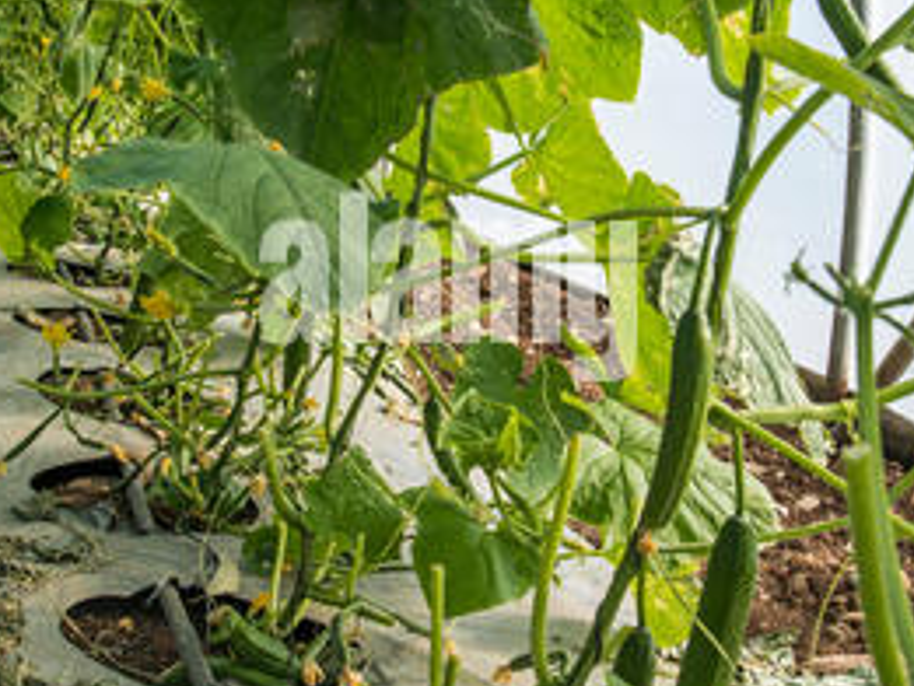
estimated depth of the young cucumber at (681, 418): 945mm.
estimated depth of point (362, 26): 1082mm.
estimated depth of point (632, 446): 1322mm.
estimated depth of point (285, 218): 900mm.
estimated depth of point (337, 92): 1104mm.
est. distance the young cucumber at (681, 418) to point (362, 26): 292mm.
